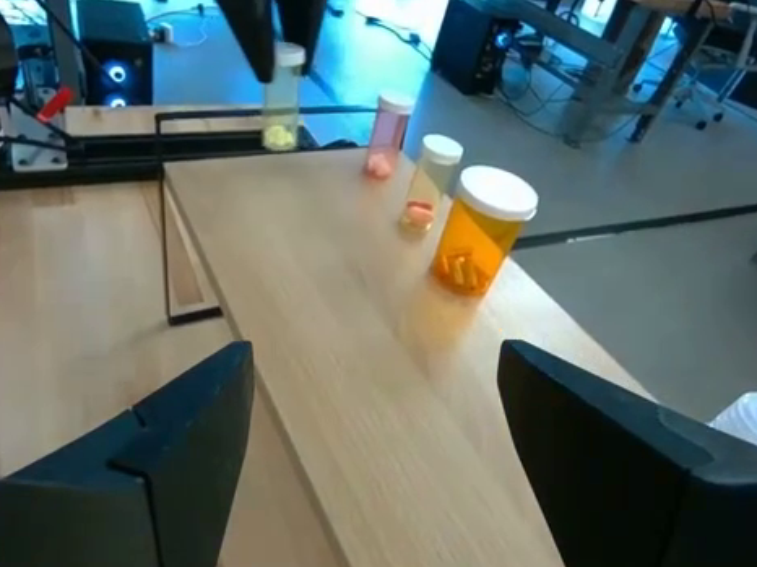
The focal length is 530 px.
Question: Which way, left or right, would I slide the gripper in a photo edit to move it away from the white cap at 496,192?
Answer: Left.

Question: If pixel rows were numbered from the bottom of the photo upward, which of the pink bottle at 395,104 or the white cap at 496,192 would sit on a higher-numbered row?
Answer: The pink bottle.

